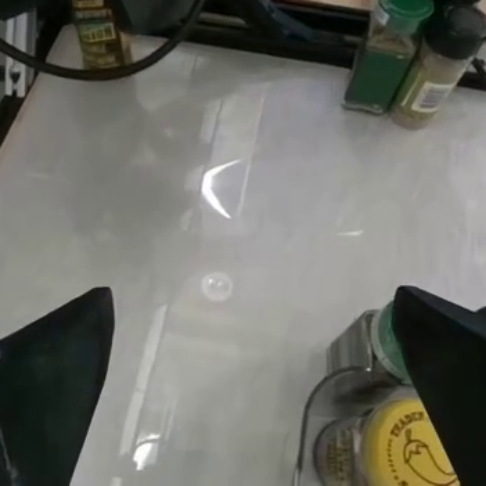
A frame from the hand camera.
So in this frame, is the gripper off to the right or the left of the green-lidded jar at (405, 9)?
left
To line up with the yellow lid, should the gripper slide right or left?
right
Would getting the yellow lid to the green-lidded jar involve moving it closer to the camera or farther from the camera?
farther
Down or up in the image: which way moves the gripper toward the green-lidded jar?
up
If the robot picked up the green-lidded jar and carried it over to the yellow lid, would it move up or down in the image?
down
